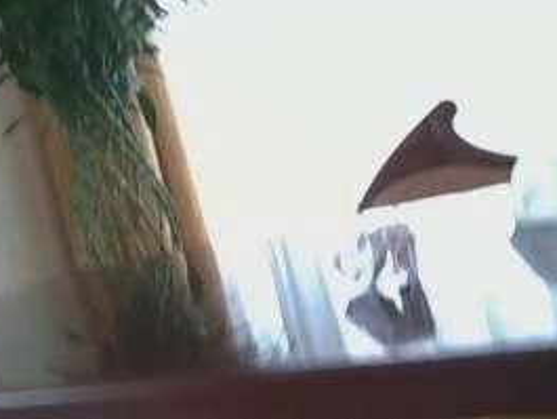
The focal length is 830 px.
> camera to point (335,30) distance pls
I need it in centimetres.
about 265.8 centimetres
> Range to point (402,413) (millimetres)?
about 326 millimetres
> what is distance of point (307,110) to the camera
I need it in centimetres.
about 274.9 centimetres
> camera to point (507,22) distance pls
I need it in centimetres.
about 241.7 centimetres
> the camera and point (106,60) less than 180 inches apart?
yes
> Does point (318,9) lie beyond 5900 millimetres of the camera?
no
